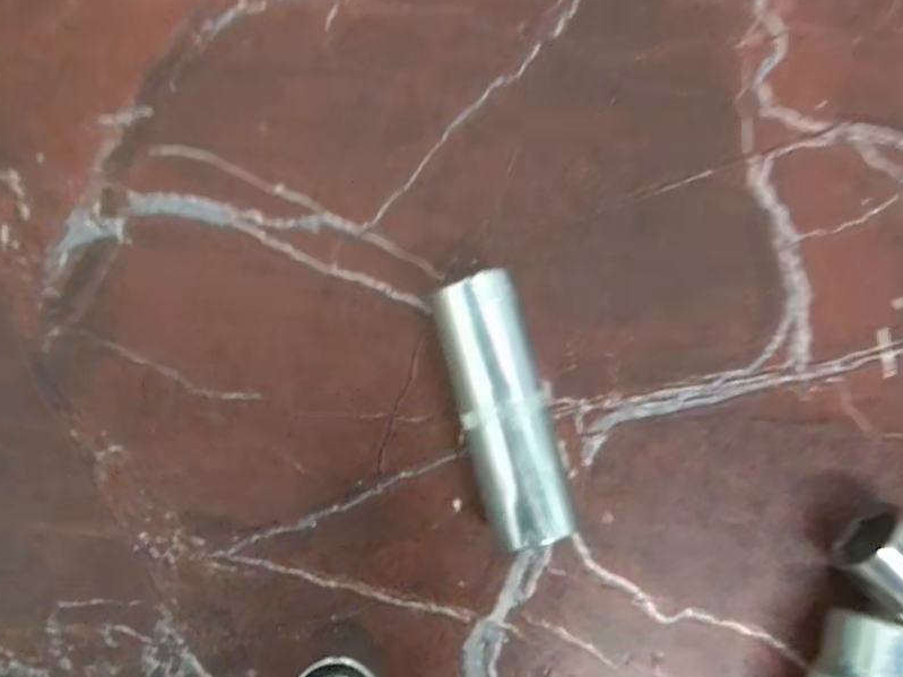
What width must the gripper clear to close on the shiny chrome cylindrical socket @ (503,404)? Answer in a sentence. -> Width-wise, the shiny chrome cylindrical socket @ (503,404) comes in at 1.6 centimetres.
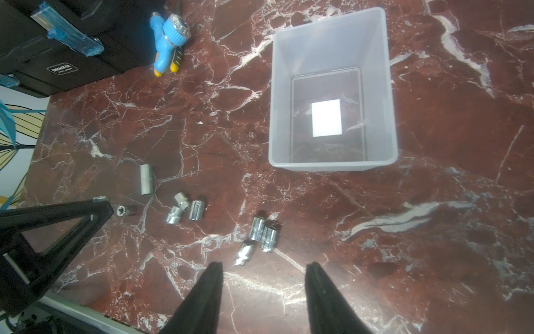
What width must the gripper clear to close on the white label @ (327,109)? Answer in a sentence. -> Width-wise, the white label @ (327,109) comes in at 3.6 centimetres.
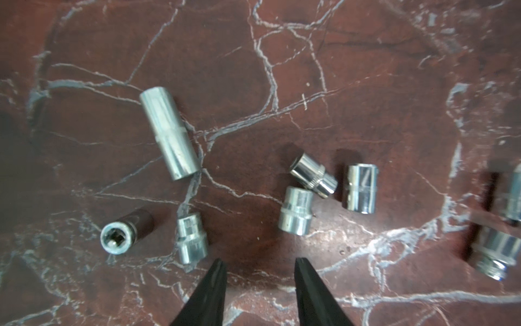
What width must the gripper clear to close on the short socket @ (295,209)? Answer in a sentence. -> Width-wise, the short socket @ (295,209) comes in at 1.7 centimetres.
